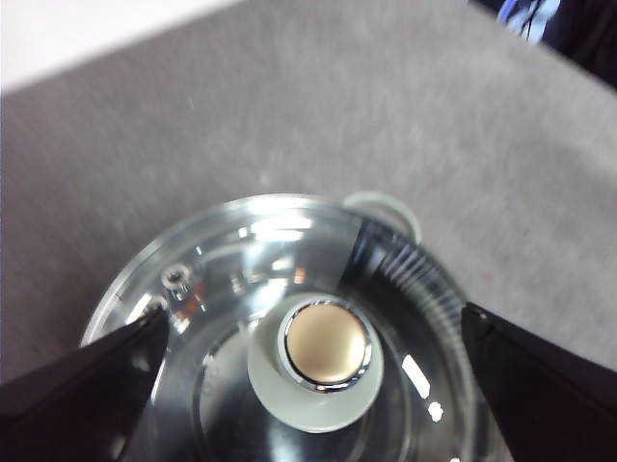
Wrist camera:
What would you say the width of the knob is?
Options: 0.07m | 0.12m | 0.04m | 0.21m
0.07m

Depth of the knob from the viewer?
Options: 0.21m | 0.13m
0.21m

